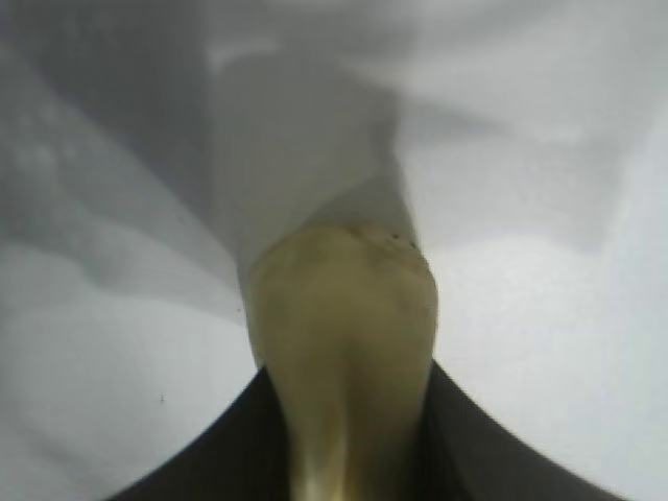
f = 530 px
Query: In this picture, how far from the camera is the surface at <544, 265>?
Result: 5.1 inches.
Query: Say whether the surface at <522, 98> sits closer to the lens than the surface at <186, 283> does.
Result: Yes.
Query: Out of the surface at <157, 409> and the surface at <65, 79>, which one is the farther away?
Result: The surface at <157, 409>.
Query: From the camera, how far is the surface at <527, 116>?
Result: 4.3 inches.
